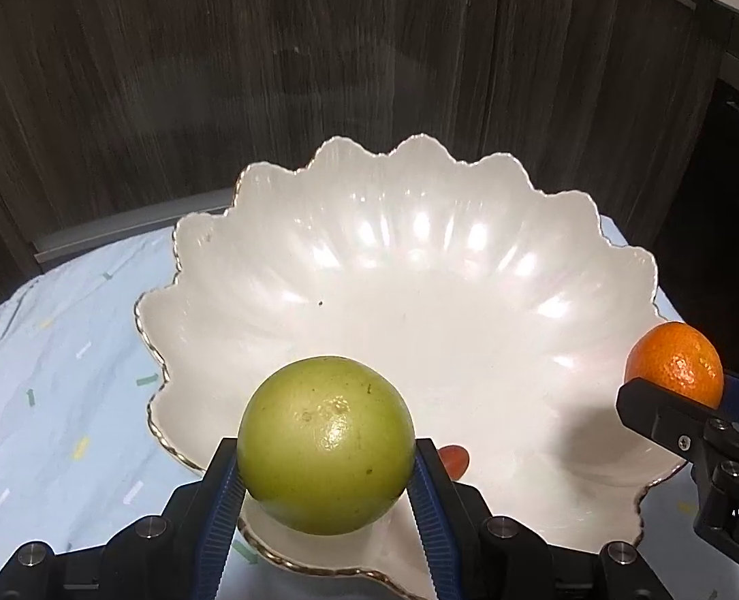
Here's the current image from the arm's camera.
How far is the surface at (x=304, y=562) from where the picture was taken (mm)?
Answer:
106
Along the viewing direction, how far away is the light blue patterned cloth at (x=57, y=390) (mm)?
Answer:
207
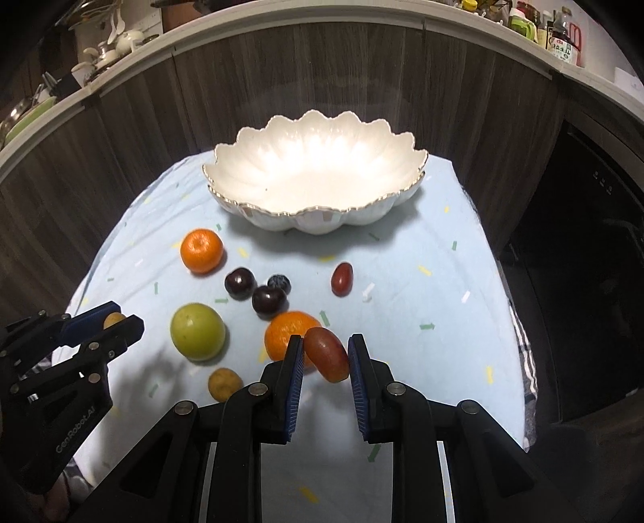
How far is the red oval fruit at (x=327, y=359) from where the picture was taken (mm)?
Answer:
108
Along the viewing direction, how far away is the surface at (x=177, y=247) (mm)?
Answer:
271
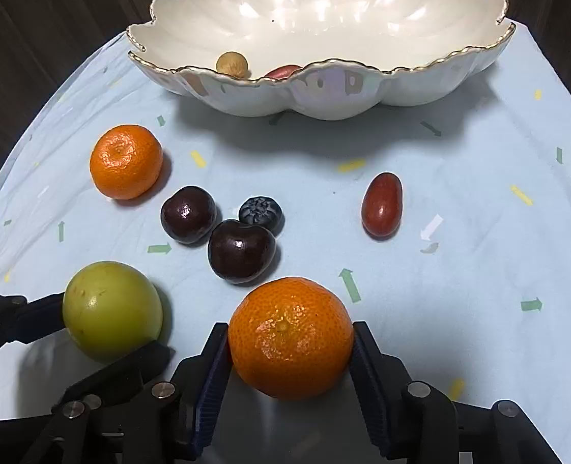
How far is the mandarin at (x=290, y=320) from where the picture was taken (mm)?
Answer:
97
Along the viewing direction, how far away is the small tan fruit at (x=231, y=63) (mm)?
Answer:
198
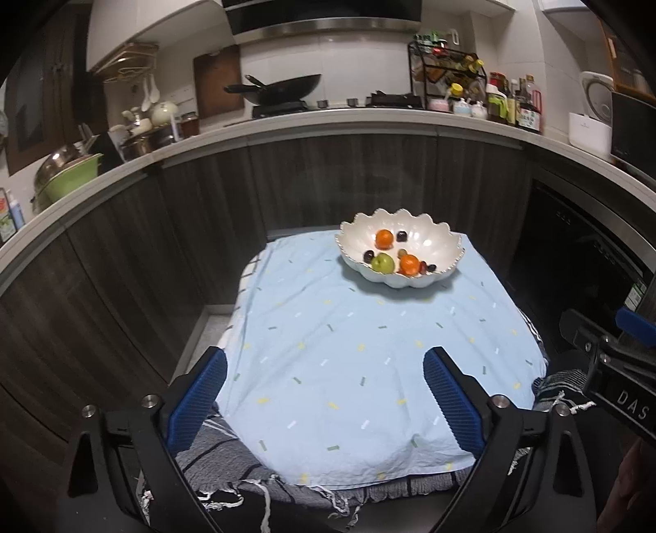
How far is the striped towel at (x=229, y=463) from where the picture was taken (mm)?
Answer:
212
Along the viewing direction, how far away is the wok at (x=283, y=88) (mm)?
Answer:
710
